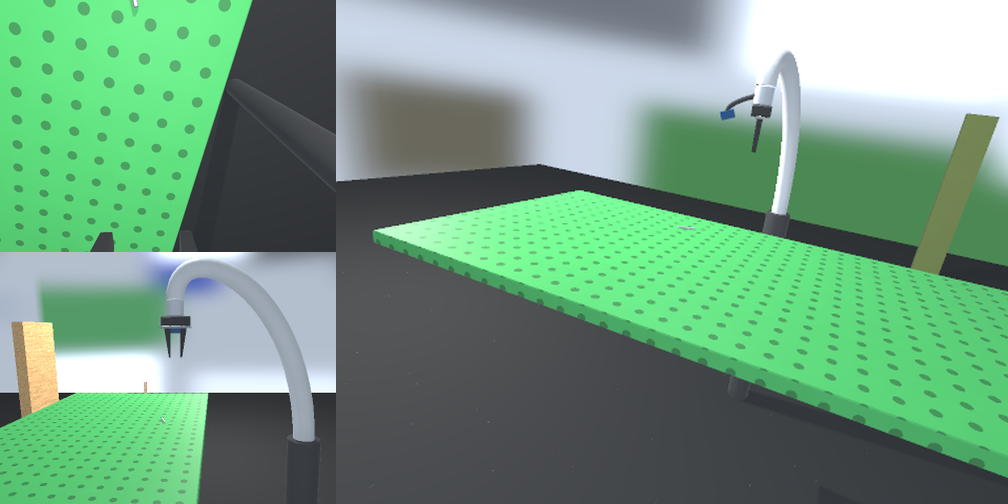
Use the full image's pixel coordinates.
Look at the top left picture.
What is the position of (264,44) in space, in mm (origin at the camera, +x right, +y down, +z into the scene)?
(474, -399, 1094)

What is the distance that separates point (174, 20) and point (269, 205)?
147.4 cm

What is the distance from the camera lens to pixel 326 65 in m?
1.125

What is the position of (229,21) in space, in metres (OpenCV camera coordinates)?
(0.083, -0.140, 0.299)

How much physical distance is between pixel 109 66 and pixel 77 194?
239 millimetres

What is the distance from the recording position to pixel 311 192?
1.408 meters

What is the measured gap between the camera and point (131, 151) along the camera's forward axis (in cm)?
37.1

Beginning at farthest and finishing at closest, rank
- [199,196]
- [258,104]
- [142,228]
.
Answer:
[199,196] → [258,104] → [142,228]

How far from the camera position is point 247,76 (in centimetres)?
115.1

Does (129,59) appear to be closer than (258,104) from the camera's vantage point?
Yes

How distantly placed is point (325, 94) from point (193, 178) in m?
1.147

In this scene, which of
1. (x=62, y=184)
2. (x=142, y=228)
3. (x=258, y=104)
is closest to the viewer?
(x=62, y=184)

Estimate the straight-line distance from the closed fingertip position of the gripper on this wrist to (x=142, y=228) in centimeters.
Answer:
36.0

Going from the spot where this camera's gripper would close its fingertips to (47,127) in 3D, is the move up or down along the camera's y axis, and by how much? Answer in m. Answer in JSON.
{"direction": "up", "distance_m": 0.051}

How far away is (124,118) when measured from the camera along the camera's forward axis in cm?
34.9

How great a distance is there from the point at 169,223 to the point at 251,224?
131.2 centimetres

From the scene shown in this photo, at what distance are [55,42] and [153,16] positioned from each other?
0.142 metres

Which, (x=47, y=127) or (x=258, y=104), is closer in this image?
(x=47, y=127)

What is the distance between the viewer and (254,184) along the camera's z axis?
4.554 feet

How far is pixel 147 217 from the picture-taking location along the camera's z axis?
16.59 inches

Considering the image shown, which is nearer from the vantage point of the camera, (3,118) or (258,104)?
(3,118)

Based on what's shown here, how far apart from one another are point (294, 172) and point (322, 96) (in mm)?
480

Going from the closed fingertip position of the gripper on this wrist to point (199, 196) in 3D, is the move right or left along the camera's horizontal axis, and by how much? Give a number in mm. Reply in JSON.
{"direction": "right", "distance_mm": 210}

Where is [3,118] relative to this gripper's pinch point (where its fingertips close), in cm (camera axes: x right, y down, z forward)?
(-25.0, -6.5, 24.7)

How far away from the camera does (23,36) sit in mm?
308

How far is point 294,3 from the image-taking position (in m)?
1.028

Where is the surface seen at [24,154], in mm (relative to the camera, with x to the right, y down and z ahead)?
(-241, 48, 375)
